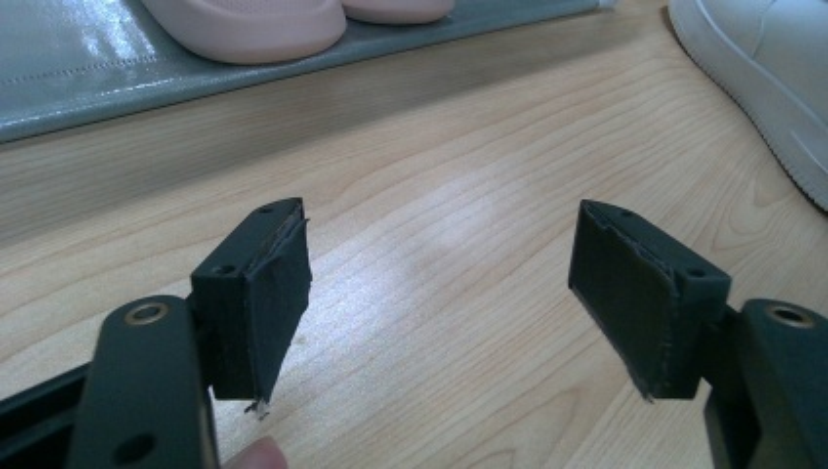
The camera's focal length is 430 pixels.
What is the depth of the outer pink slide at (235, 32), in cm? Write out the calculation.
Physical size: about 7.9 cm
Edges: (168, 32), (342, 32)
Size in the image = 342 - 168 = 174 px
Distance = focal length * physical size / size in the image = 430 * 7.9 / 174 = 19.5 cm
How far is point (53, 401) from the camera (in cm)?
6.1
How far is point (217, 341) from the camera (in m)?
0.074
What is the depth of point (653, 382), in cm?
8.0
